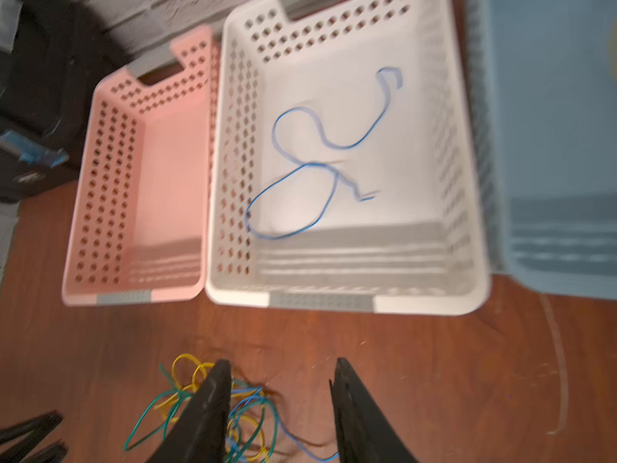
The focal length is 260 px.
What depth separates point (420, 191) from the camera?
0.260 metres

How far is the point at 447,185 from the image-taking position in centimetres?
22.9

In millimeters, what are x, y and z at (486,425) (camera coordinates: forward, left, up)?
(223, -139, -143)

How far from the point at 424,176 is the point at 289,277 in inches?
6.49

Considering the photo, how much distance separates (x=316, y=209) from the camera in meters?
0.288

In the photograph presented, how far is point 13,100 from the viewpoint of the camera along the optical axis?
0.272 meters

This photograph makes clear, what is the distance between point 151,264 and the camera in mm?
345

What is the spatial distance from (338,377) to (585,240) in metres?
0.242

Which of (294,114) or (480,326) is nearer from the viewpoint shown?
(480,326)

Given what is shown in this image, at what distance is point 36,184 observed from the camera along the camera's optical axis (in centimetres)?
43.8

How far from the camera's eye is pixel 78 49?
12.96 inches

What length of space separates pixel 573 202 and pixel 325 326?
225 millimetres

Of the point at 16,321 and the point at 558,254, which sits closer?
the point at 558,254

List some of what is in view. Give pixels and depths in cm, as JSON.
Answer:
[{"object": "white basket", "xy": [426, 305], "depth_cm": 17.4}]

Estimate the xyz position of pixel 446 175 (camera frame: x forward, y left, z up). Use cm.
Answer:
(23.1, -11.4, 4.4)

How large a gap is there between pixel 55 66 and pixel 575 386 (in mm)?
615

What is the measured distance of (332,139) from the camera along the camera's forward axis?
296 mm

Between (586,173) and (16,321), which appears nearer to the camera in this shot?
(586,173)
